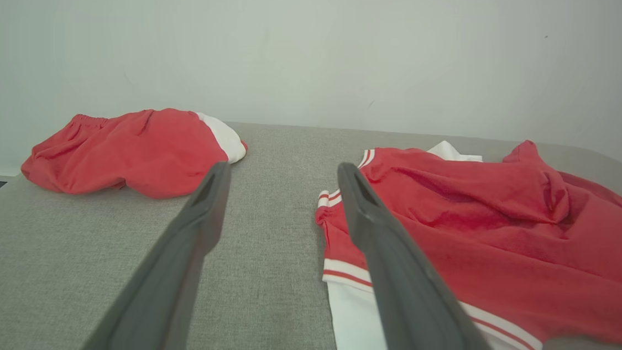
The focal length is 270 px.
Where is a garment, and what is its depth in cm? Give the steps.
Pixel: (149, 150)
Opposite edges: (26, 161), (246, 149)
Size in pixels = sqrt((246 - 26)^2 + (161 - 149)^2) = 220 px
Physical size: about 27.4 cm
Depth = focal length * physical size / size in pixels = 270 * 27.4 / 220 = 33.6 cm
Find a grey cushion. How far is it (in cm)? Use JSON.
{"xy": [26, 267], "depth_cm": 21.4}
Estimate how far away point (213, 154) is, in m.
0.318
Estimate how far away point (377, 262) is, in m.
0.074
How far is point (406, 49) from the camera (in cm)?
60.9
